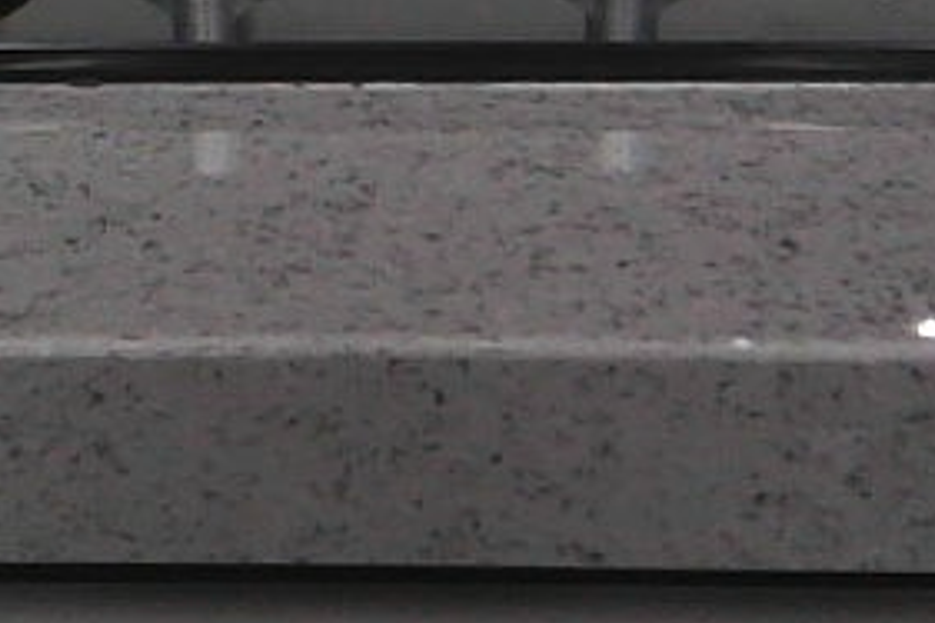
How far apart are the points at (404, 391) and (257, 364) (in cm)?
2.1
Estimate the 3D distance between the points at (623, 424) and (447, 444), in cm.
2.6
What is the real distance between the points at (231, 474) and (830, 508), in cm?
8.9
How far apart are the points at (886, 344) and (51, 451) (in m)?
0.122
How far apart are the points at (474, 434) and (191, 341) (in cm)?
4.4
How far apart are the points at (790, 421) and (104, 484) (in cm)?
10.1
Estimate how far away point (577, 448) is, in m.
0.239
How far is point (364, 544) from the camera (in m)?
0.247
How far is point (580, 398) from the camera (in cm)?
23.6
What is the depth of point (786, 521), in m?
0.244
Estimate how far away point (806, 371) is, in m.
0.234
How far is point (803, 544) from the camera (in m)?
0.246
